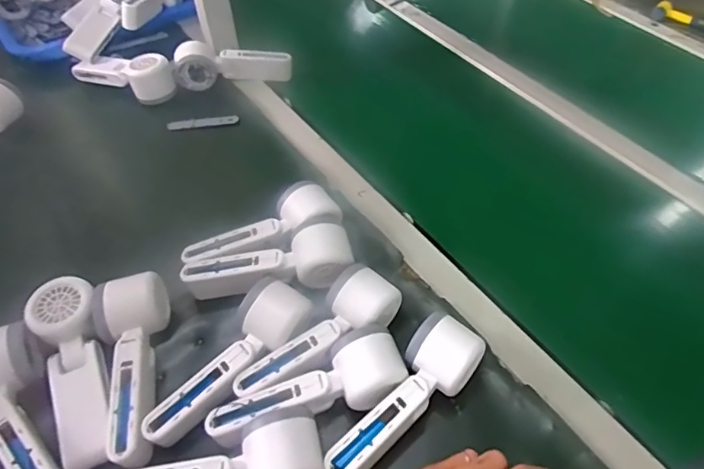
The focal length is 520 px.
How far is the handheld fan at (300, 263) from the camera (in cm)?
54.1
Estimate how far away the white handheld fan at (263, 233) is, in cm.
56.9
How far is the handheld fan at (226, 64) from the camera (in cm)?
80.8
